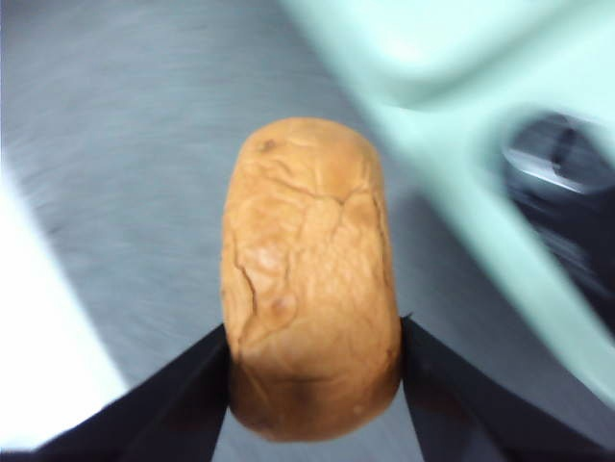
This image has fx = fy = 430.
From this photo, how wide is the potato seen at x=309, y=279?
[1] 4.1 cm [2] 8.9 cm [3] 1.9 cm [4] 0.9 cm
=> 1
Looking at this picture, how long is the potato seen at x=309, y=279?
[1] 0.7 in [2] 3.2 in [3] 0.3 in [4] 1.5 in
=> 2
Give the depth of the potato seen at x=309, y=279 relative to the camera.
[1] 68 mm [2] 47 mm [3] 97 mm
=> 3
